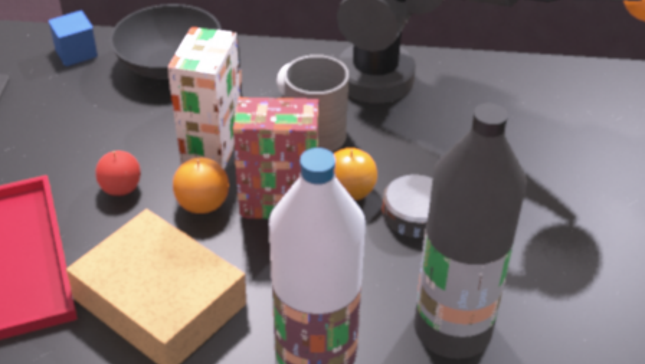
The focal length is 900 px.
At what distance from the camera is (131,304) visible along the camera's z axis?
985mm

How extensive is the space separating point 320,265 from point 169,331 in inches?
9.42

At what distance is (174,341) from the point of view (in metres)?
0.963

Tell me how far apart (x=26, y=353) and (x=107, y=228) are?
206mm

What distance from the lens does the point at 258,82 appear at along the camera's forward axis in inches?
54.01

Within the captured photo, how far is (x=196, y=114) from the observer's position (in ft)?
3.821

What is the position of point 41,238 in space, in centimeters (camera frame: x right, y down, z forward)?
(-35.9, 7.2, 112.4)

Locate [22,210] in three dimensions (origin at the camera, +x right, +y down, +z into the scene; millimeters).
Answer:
(-396, 38, 1160)

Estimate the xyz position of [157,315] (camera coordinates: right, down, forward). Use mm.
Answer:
(-181, 147, 974)

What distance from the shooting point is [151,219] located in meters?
1.081

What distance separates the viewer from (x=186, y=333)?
97.5cm

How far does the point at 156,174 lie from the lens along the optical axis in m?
1.218

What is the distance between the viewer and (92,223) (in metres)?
1.149

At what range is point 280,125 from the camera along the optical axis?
1.062m

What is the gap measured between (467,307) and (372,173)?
0.873 ft

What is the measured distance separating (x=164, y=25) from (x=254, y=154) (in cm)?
45.2
